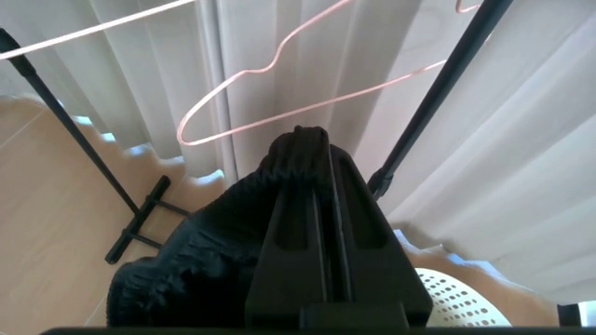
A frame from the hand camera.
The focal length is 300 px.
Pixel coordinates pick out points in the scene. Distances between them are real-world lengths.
I want to know how far pixel <413, 74> is from pixel <507, 154>.
283 millimetres.
Please give distance of pixel <461, 121> from pixel <280, 67>.
422 millimetres.
Please tell me the depth of pixel <47, 216> as seen from the camera.
1156 millimetres.
Checking: how far is pixel <461, 121> from my camera right now?
633 millimetres.
How far into the scene is pixel <251, 47>, counting from the camera?
700 millimetres.
Which is closer to where the photo was taken from, pixel <413, 74> or pixel <280, 67>?
Pixel <413, 74>.
How far from pixel <251, 47> is pixel <47, 216>?
1081 millimetres.
How much distance separates the camera from pixel <369, 72>?
643 millimetres.
